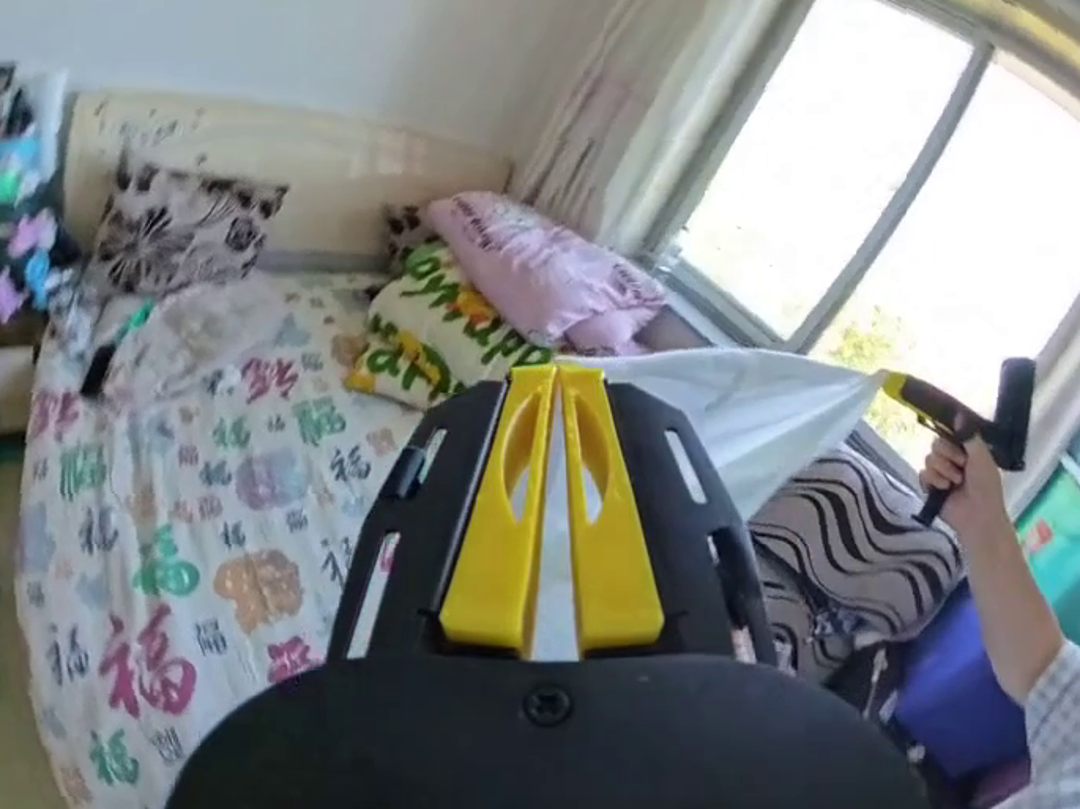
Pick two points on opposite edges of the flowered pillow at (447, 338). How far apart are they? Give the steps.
Physical span ≈ 42.6 cm
Edges: (390, 396), (487, 299)
Span in pixels = √((487 - 390)² + (396 - 299)²) = 137 px
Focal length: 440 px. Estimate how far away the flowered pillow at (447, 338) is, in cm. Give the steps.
Distance from the camera = focal length × physical span / span in pixels = 440 × 42.6 / 137 = 136.8 cm
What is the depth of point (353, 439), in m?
1.111
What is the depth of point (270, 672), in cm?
57.6
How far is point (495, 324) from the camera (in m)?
1.340
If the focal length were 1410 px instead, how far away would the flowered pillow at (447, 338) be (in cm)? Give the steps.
Distance from the camera = focal length × physical span / span in pixels = 1410 × 42.6 / 137 = 438.4 cm
